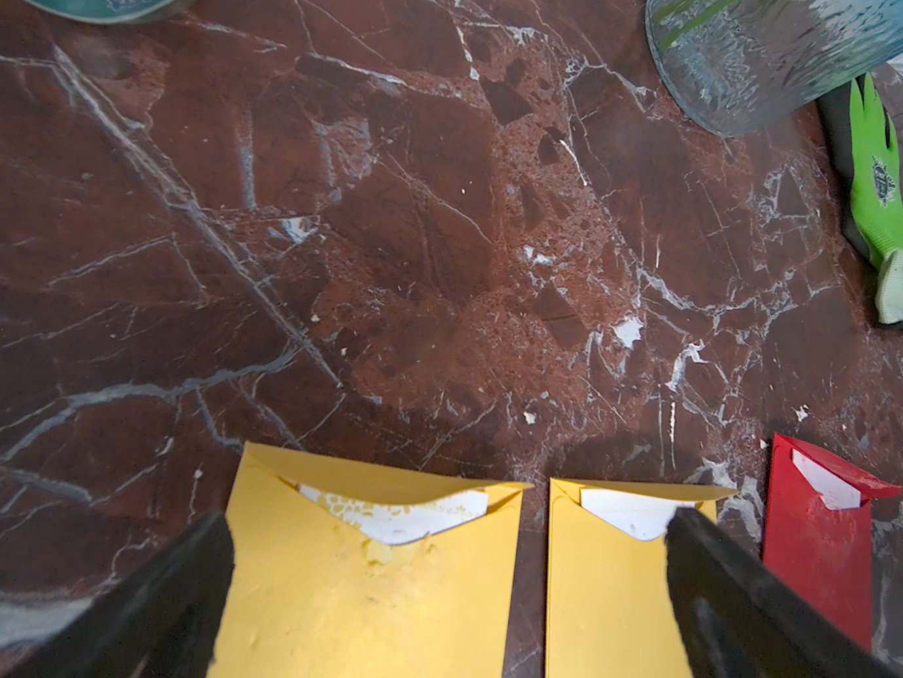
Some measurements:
1. Which side of the red envelope at <818, 529>, left or right in the image, would need padding to protect it from a sideways knock against the thin envelope at <343, 603>?
left
2. To nest the thin envelope at <343, 603> onto the red envelope at <818, 529>, which horizontal direction must the thin envelope at <343, 603> move as the camera sees it: right or left?
right
3. Using a depth slice that isolates whichever of the red envelope at <818, 529> and the thin envelope at <343, 603> is nearer, would the slice contain the thin envelope at <343, 603>?
yes
